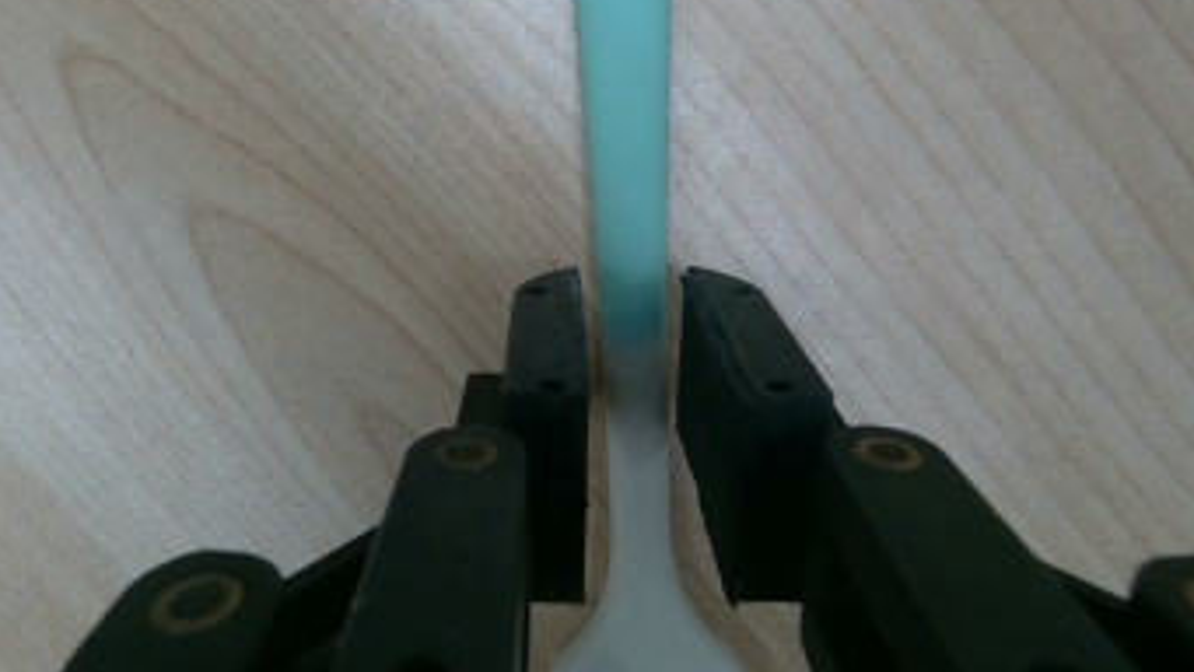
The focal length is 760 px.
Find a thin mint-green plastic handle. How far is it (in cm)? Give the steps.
Pixel: (635, 36)
Endpoints: (586, 106), (667, 106)
Apparent span = 667 - 586 = 81 px
Actual span ~ 1.1 cm
Distance from the camera = focal length * actual span / apparent span = 760 * 1.1 / 81 = 10.3 cm
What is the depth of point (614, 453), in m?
0.098
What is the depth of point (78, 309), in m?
0.114
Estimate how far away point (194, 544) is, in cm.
11.9
